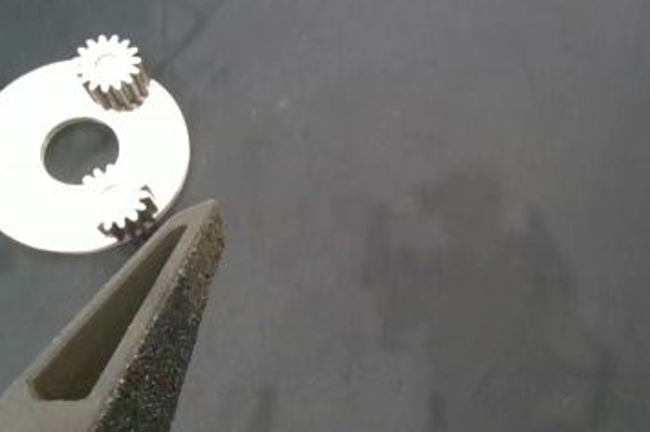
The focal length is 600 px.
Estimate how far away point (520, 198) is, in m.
0.426
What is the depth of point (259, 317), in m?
0.380
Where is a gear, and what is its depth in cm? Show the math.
Pixel: (110, 72)
Opposite edges: (84, 85), (141, 61)
Span in the image = √((141 - 84)² + (85 - 61)²) = 62 px
Real span ≈ 3.9 cm
Distance = focal length · real span / span in the image = 600 · 3.9 / 62 = 37.7 cm
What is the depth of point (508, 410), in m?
0.382
